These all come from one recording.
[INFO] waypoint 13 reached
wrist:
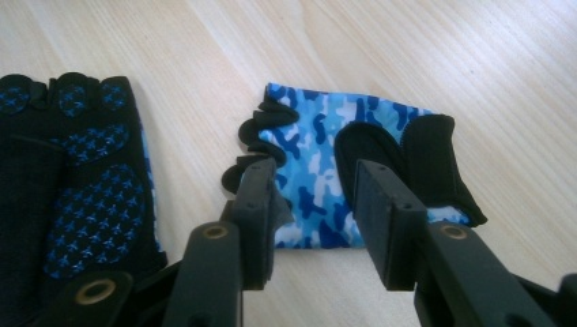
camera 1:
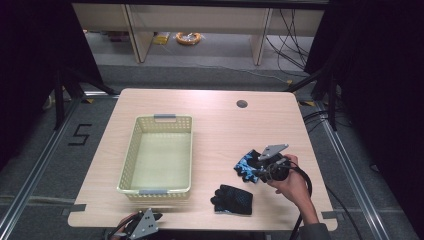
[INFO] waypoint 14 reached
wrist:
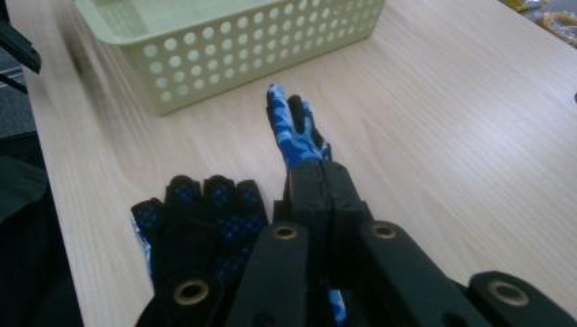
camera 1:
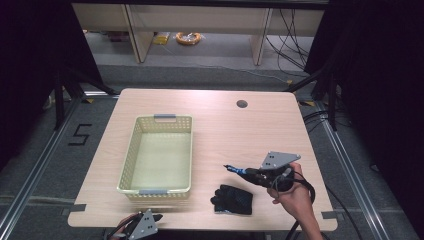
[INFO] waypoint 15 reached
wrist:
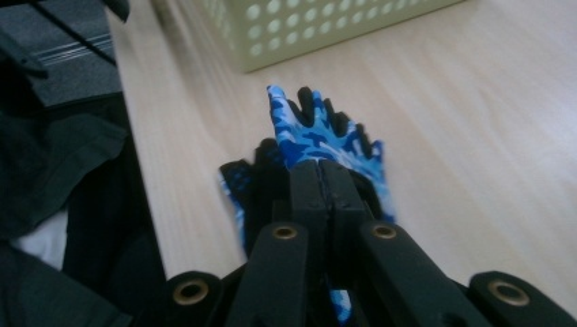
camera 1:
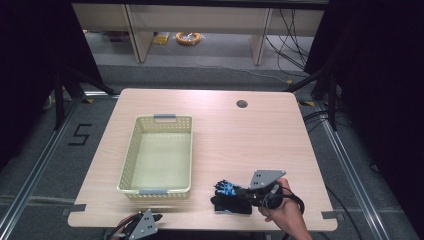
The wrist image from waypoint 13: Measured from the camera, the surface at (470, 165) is 0.174 m away.
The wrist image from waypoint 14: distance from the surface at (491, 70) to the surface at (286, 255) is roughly 0.398 m
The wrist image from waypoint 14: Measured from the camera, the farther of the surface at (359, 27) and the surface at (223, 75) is the surface at (359, 27).
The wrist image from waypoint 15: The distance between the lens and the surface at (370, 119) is 0.222 m.
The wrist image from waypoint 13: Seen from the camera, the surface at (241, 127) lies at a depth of 0.161 m.
